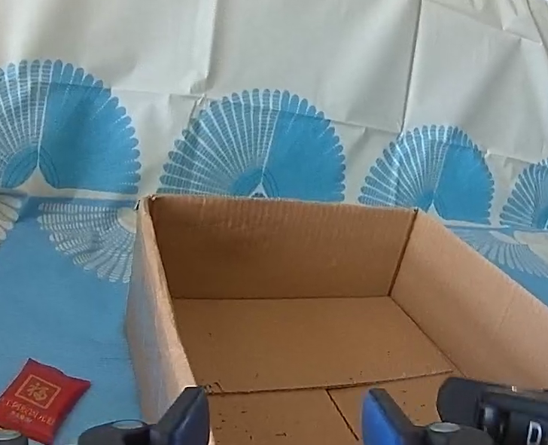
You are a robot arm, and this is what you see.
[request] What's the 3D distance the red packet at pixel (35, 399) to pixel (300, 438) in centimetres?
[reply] 19.9 centimeters
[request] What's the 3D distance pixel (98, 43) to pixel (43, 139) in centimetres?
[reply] 13.6 centimeters
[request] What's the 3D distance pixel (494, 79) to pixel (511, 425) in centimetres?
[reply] 86.0 centimeters
